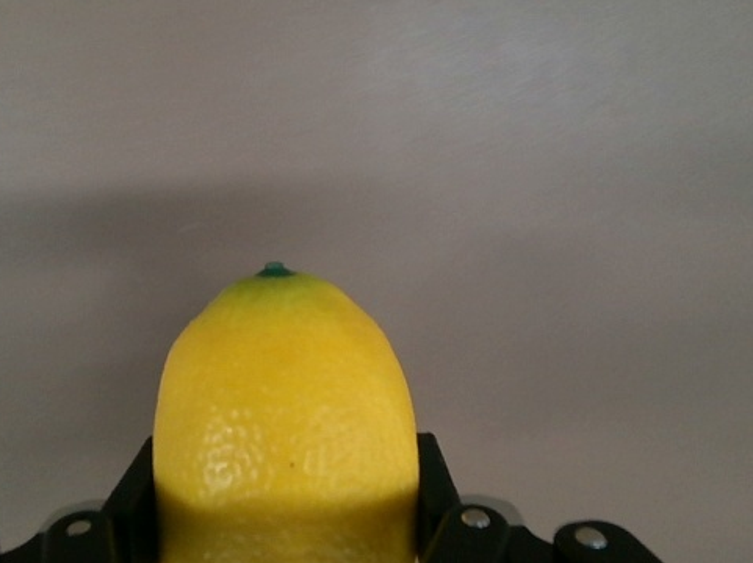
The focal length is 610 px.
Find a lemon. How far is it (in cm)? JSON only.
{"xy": [287, 437], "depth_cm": 11.9}
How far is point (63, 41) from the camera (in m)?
0.242
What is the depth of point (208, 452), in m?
0.121
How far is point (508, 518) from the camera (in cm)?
11.4
